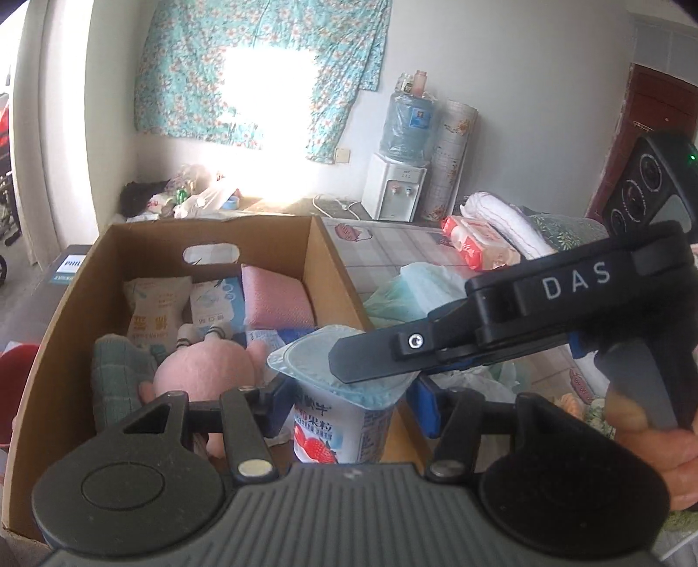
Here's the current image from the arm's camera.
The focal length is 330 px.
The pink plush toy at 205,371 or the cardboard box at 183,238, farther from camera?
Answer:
The cardboard box
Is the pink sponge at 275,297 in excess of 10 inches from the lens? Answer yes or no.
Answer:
Yes
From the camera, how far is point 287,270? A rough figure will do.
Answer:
17 inches
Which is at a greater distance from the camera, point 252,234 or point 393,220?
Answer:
Point 393,220
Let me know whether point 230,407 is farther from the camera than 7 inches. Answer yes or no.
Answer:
No
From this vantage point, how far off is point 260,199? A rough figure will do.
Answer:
75 inches
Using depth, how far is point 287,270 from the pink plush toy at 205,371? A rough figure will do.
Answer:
9 inches
